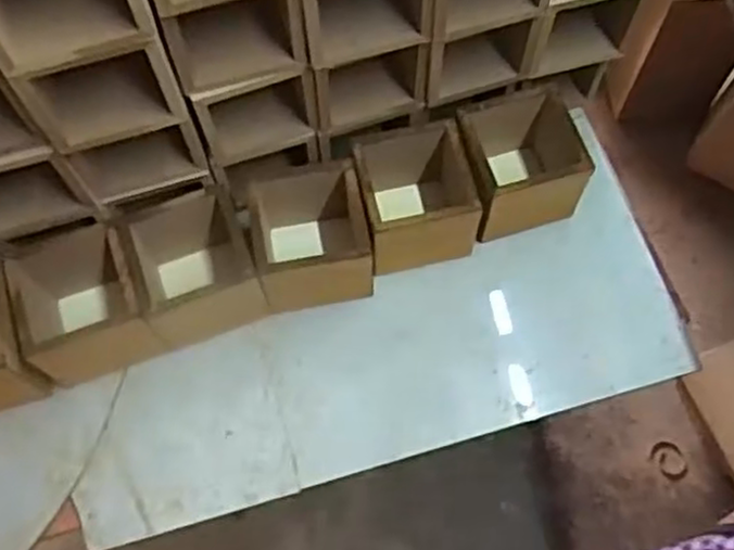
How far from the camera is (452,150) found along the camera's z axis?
644mm

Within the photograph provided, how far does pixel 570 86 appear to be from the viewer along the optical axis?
748mm

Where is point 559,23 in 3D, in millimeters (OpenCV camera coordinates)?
(167, -219, 670)

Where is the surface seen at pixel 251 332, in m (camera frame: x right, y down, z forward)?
(-0.100, 0.050, 0.677)

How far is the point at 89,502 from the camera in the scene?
0.620m

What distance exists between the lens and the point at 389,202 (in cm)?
73.7

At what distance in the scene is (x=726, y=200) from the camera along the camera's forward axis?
121.3 centimetres

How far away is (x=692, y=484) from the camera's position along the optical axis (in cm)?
112.1

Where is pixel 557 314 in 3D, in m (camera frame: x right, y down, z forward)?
(0.170, 0.035, 0.695)

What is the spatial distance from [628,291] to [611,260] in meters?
0.032

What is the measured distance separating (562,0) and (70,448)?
52.7 cm

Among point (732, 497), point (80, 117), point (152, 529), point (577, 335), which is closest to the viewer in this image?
point (80, 117)

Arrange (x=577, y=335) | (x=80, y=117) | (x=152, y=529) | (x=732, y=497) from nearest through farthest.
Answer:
(x=80, y=117), (x=152, y=529), (x=577, y=335), (x=732, y=497)

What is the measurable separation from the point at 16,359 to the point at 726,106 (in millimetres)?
1123

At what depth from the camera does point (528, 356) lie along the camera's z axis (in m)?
0.670

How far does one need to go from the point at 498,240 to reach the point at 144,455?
0.355m

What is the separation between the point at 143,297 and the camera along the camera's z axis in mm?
595

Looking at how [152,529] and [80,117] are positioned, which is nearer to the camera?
[80,117]

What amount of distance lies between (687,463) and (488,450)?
295 mm

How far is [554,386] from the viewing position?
657 mm

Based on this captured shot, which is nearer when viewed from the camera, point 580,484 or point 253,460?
point 253,460

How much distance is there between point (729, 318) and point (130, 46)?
3.456ft
